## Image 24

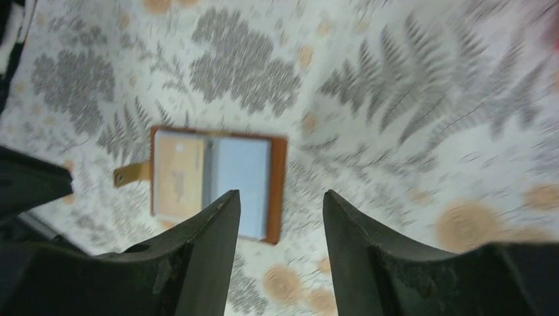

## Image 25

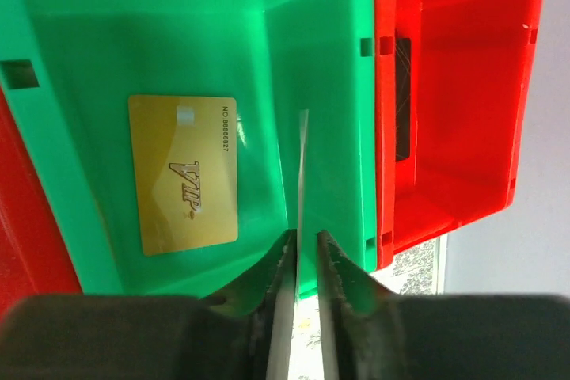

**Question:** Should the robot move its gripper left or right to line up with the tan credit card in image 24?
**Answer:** left

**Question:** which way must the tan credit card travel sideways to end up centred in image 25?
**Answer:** right

